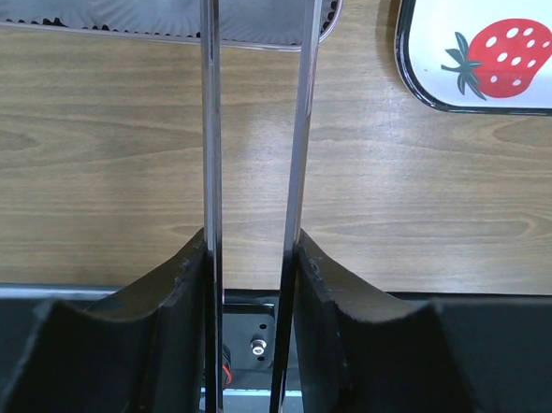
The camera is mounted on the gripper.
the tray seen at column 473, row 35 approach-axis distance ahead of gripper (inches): 5
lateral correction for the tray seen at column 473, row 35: right
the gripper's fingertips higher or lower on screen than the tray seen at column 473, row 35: lower
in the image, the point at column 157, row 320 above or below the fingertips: below
